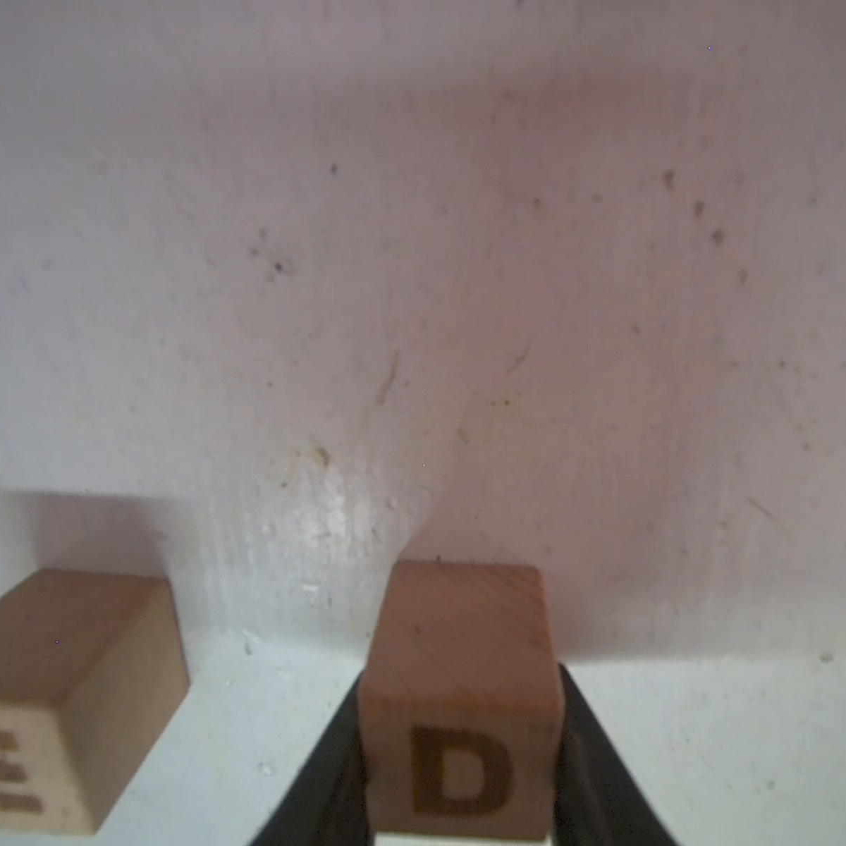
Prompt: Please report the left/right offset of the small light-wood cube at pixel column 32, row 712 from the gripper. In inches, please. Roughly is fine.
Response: left 3

